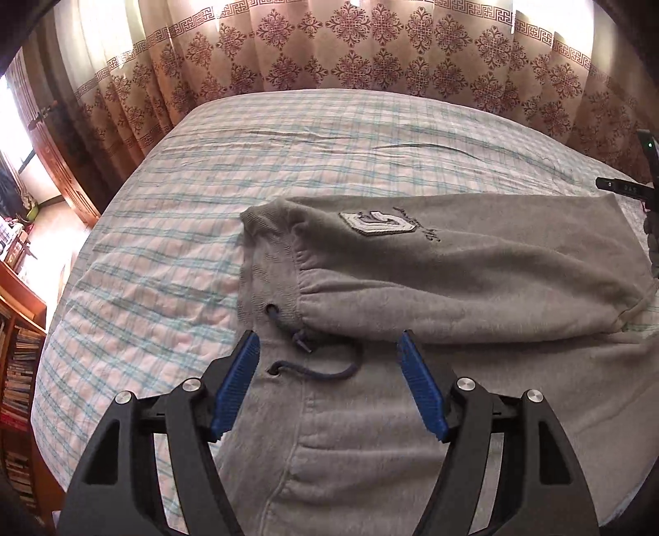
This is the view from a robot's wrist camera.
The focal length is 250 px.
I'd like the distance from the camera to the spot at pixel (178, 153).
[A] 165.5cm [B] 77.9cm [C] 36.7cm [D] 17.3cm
C
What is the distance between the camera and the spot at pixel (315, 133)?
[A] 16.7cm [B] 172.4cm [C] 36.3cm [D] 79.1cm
C
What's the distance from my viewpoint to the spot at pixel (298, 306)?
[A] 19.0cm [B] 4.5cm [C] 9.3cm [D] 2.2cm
A
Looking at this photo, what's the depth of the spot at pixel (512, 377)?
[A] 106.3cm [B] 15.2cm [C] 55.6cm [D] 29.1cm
B
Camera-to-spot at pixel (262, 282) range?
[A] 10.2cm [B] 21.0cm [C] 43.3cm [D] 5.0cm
B
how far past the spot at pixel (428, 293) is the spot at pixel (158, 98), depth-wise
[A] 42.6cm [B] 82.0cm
A
